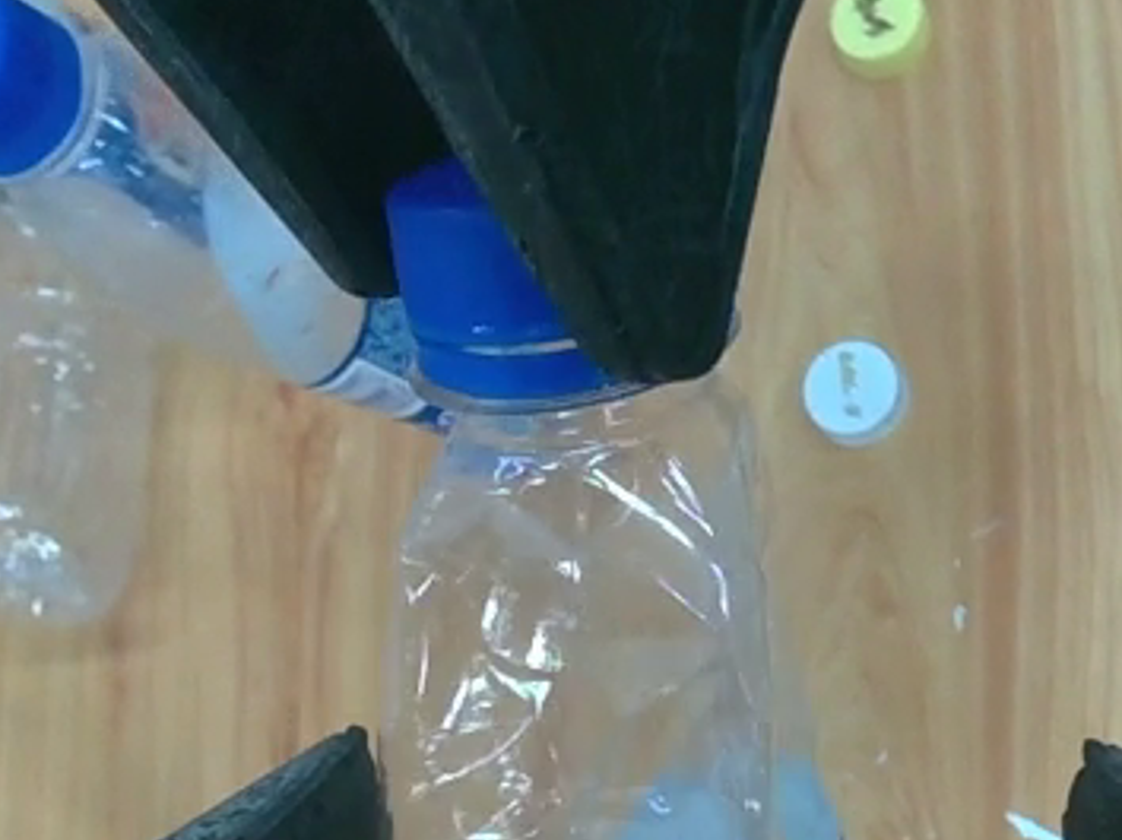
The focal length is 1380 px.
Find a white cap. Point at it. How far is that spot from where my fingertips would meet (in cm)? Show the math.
Where the fingertips would meet: pixel (721, 769), depth: about 14.9 cm
White cap: pixel (854, 381), depth: about 40.7 cm
Forward = object depth - fingertip depth = 40.7 - 14.9 = 25.8 cm
Right of the fingertips: about 3.7 cm
Down from the fingertips: about -8.5 cm
Distance = sqrt(forward^2 + right^2 + down^2) = sqrt(25.8^2 + 3.7^2 + (-8.5)^2) = 27.4 cm
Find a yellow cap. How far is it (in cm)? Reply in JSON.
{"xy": [882, 26], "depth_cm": 42.0}
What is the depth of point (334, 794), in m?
0.129
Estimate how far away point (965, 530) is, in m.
0.403
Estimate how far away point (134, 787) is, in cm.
48.3
